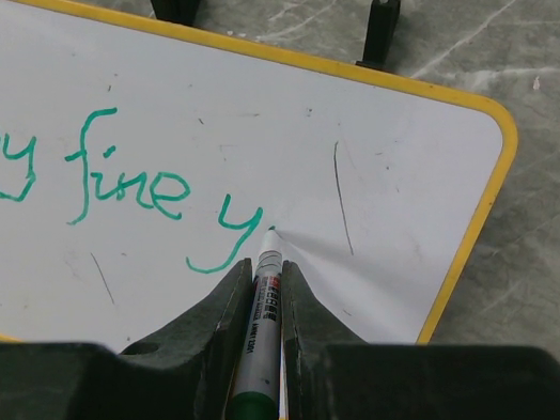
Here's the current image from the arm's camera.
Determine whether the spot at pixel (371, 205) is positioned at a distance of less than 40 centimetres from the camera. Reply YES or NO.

YES

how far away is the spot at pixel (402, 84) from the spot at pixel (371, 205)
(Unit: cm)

I get 5.4 centimetres.

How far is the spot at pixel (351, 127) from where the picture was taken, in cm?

18.5 centimetres.

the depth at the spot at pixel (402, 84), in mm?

Somewhere near 179 millimetres.

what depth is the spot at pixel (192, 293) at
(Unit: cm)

The spot at pixel (192, 293) sits about 22.2 centimetres away.

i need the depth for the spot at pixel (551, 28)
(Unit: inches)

I'd estimate 9.8 inches.

